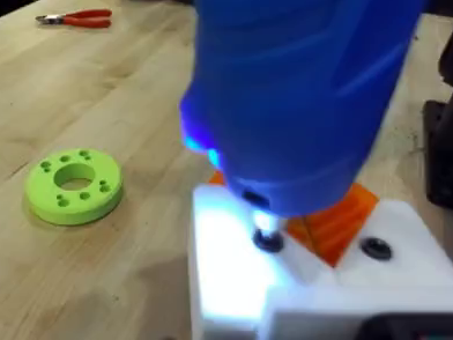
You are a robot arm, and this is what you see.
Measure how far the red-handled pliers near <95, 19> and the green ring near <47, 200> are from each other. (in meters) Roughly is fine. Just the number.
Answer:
0.48
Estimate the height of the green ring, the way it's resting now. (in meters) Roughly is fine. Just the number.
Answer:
0.02
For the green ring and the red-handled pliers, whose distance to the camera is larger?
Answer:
red-handled pliers
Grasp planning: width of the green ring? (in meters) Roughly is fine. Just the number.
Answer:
0.09
